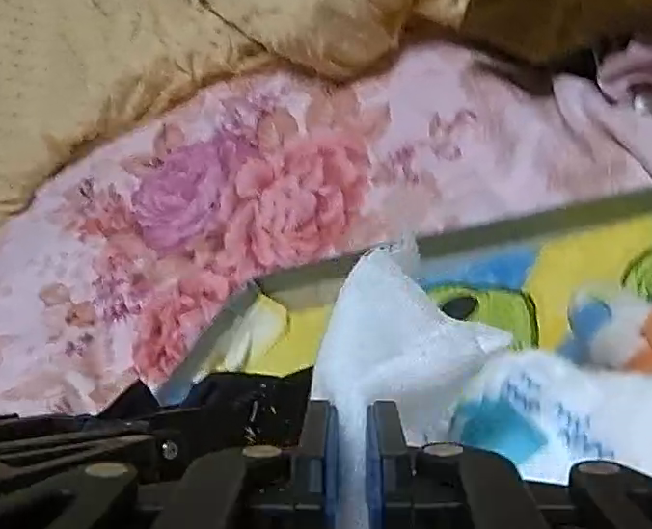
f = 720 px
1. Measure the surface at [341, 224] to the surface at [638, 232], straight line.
28.1 cm
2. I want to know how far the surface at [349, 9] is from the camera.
60.8 cm
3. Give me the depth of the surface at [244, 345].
46.0 cm
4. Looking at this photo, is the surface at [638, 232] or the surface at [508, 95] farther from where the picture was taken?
the surface at [508, 95]
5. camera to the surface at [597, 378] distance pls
18.6 cm
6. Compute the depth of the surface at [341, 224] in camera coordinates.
57.5 cm
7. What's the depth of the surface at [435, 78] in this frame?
61.8 cm
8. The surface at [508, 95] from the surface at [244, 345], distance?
28.8 cm
